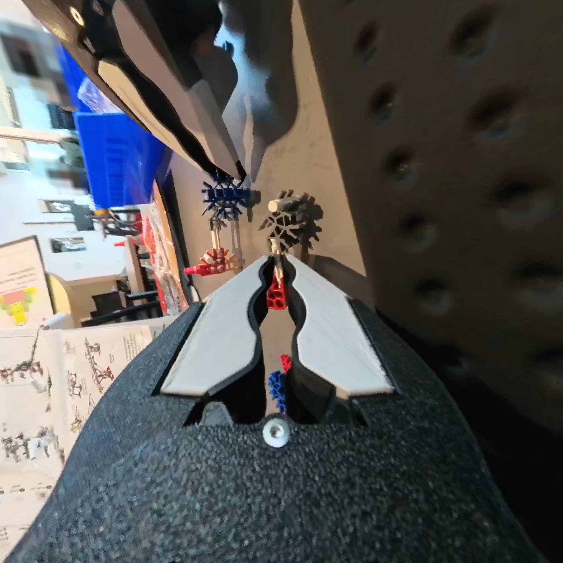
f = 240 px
* **point <534, 418> compared to point <35, 127>, nearer:** point <534, 418>
* **point <352, 331> depth estimate:** 8.2 cm
* **measured depth of point <242, 40>:** 17.0 cm
* **more distant of point <127, 315> / point <60, 430>:** point <127, 315>
* **3D dist point <35, 127> to point <60, 430>:** 760.2 cm
